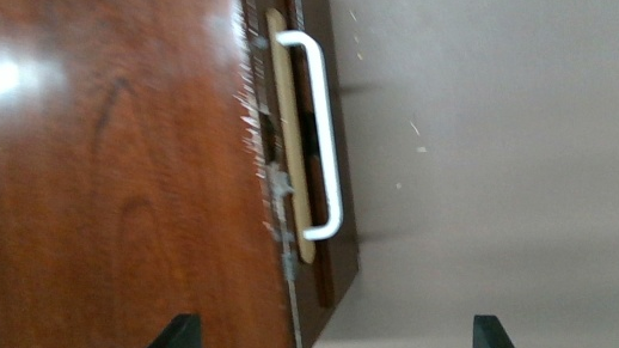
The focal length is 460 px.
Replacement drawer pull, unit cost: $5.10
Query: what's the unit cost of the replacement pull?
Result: $5.10
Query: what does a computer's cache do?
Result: It keeps frequently used data in fast storage so it can be reached more quickly.
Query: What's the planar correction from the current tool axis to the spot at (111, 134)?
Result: 0.179 m left, 0.059 m up.
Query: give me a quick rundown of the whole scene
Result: A glossy reddish-brown wood surface fills the left side, with a worn, chipped edge. A white handle on a tan strip is mounted along that edge, next to a plain grey surface with a few pale specks. Two dark gripper tips show at the bottom of the frame.
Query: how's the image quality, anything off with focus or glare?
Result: It's a bit soft and grainy, with a bright glare spot on the wood at the upper left.
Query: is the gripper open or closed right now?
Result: Open
